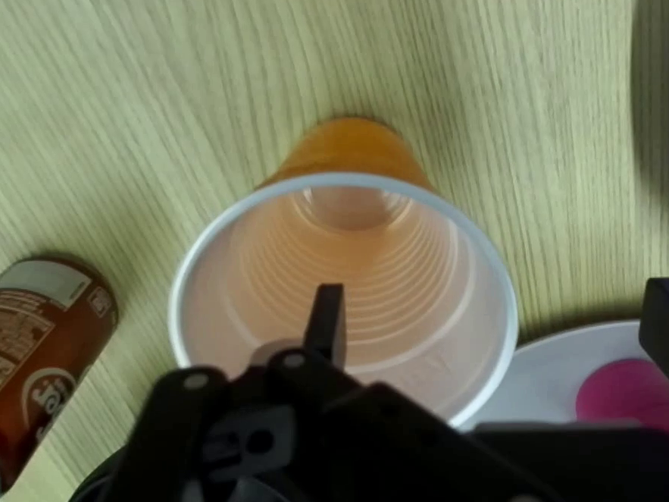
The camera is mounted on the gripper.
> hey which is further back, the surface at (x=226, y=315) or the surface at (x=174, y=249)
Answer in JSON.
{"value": "surface at (x=174, y=249)"}
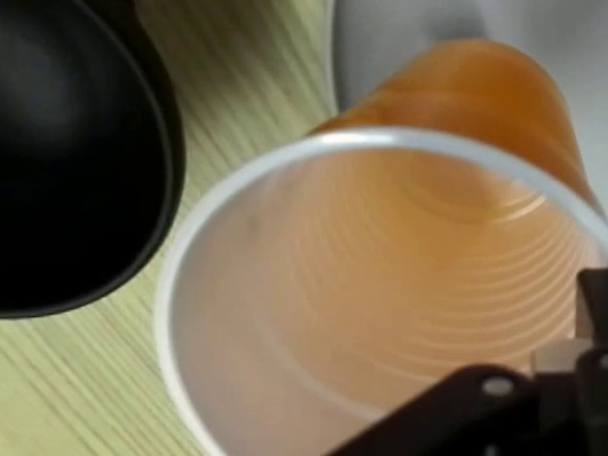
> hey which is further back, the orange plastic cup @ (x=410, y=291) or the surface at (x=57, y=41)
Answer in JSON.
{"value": "surface at (x=57, y=41)"}
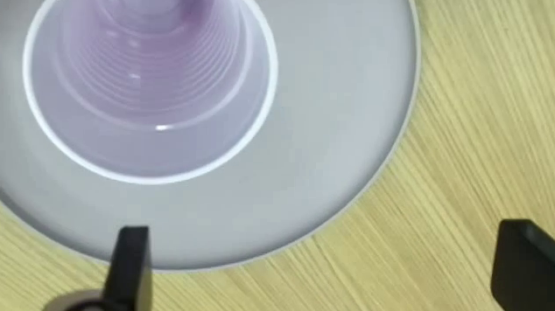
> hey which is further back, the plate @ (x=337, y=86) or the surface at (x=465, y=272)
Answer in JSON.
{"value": "surface at (x=465, y=272)"}
